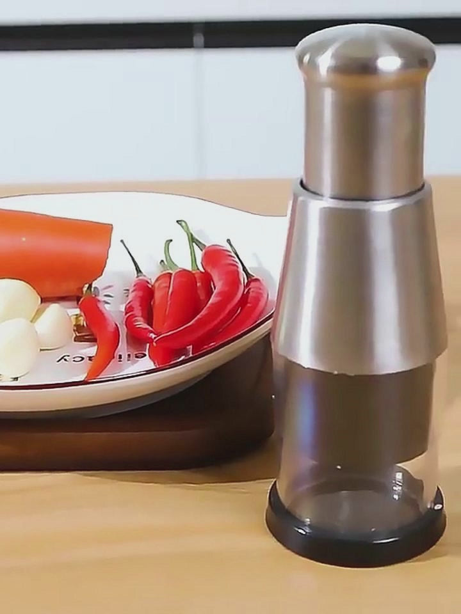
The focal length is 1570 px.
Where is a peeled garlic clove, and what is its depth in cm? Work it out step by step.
Pixel: (53, 326)
Edges: (50, 305), (56, 348)
Size in pixels = √((56 − 50)² + (348 − 305)²) = 43 px
Actual size ≈ 2.1 cm
Depth = focal length × actual size / size in pixels = 1570 × 2.1 / 43 = 76.7 cm
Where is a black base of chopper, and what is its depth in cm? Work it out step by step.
Pixel: (351, 544)
Edges: (272, 534), (437, 540)
Size in pixels = √((437 − 272)² + (540 − 534)²) = 165 px
Actual size ≈ 6.6 cm
Depth = focal length × actual size / size in pixels = 1570 × 6.6 / 165 = 62.8 cm
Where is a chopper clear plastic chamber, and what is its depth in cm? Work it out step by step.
Pixel: (358, 446)
Edges: (348, 536), (366, 376)
Size in pixels = √((366 − 348)² + (536 − 376)²) = 161 px
Actual size ≈ 6.5 cm
Depth = focal length × actual size / size in pixels = 1570 × 6.5 / 161 = 63.4 cm
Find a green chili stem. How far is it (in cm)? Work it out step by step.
Pixel: (190, 243)
Edges: (182, 219), (196, 270)
Size in pixels = √((196 − 182)² + (270 − 219)²) = 53 px
Actual size ≈ 2.9 cm
Depth = focal length × actual size / size in pixels = 1570 × 2.9 / 53 = 85.9 cm
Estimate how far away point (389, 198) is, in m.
0.58
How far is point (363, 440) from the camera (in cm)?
62.2
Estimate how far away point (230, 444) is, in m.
0.70
